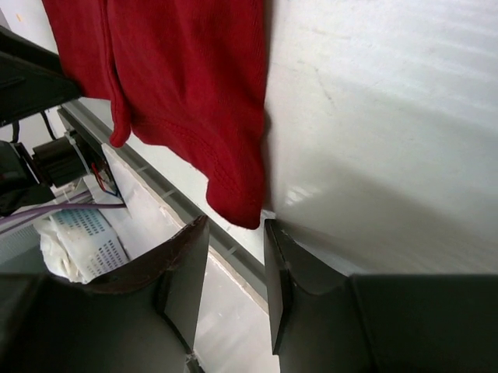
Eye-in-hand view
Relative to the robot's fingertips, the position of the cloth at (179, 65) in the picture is higher.
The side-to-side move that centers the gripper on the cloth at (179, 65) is 2 cm to the left.
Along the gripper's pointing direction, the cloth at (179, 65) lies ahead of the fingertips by 4 cm.
